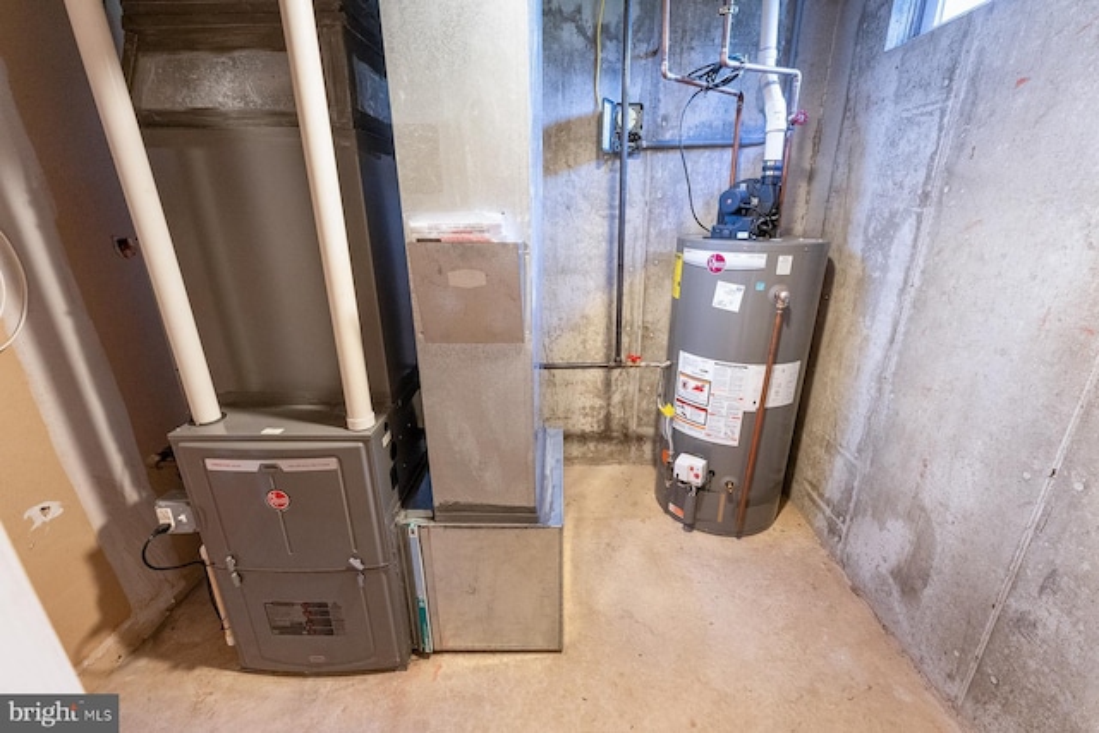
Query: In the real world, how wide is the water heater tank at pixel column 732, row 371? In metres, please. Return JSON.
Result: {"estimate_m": 0.55}
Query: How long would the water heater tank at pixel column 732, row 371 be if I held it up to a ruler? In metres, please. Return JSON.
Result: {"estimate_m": 1.21}
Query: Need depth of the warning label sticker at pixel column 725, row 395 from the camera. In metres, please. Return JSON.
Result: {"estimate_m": 2.33}
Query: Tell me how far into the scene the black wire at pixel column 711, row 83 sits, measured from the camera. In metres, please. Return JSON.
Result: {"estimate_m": 2.30}
